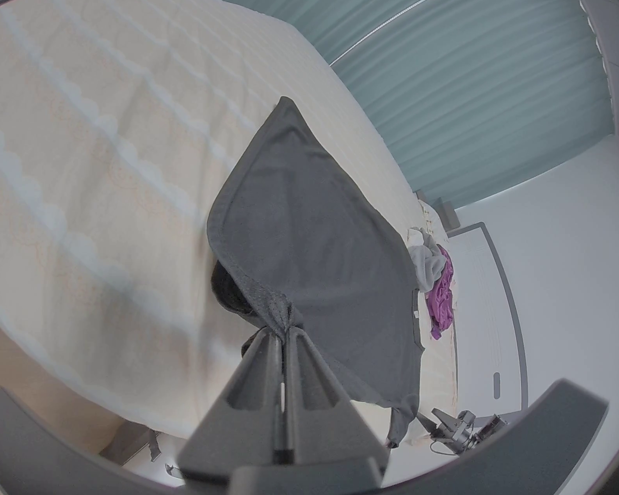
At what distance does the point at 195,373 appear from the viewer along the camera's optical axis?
0.381 ft

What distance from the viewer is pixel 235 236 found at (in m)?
0.17

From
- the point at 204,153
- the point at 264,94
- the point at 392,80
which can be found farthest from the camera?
the point at 392,80

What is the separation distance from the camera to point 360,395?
0.815 ft

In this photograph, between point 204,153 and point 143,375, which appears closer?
point 143,375

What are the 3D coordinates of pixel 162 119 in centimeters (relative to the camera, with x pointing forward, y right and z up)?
(13.3, -13.2, 11.6)

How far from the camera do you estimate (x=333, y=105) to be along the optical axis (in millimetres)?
574

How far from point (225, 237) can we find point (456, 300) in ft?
5.30

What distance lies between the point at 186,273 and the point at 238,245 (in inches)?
2.06

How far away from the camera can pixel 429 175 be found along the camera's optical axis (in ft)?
5.52

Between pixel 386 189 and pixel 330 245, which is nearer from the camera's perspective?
pixel 330 245

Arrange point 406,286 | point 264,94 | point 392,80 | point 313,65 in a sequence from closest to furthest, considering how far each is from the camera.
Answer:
point 264,94 → point 406,286 → point 313,65 → point 392,80

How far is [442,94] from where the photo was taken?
109.1 centimetres

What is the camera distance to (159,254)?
11.8 centimetres

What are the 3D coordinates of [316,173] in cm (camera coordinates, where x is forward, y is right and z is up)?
(31.5, 1.3, 11.8)

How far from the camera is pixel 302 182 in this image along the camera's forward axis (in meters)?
0.27

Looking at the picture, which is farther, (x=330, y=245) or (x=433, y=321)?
(x=433, y=321)

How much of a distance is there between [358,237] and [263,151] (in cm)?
22.4

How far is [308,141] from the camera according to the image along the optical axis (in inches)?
12.68

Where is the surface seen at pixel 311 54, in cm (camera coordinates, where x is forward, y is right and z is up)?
(71.8, 4.0, 91.1)

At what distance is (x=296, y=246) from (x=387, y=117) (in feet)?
5.33

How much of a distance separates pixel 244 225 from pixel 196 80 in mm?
194

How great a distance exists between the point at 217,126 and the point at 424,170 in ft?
6.39
